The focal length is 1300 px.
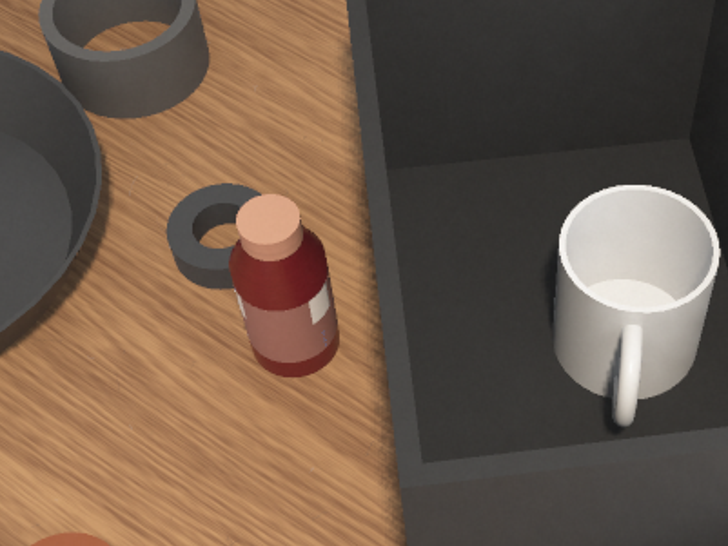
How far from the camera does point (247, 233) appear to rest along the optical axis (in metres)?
0.616

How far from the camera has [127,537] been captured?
644 mm

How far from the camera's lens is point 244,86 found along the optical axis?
818 mm

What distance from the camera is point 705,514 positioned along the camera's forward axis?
50.1 cm

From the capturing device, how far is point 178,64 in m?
0.793

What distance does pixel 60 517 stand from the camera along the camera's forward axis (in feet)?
2.144

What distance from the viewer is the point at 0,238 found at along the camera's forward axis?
75.6 centimetres

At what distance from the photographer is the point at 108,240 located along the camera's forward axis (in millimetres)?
755
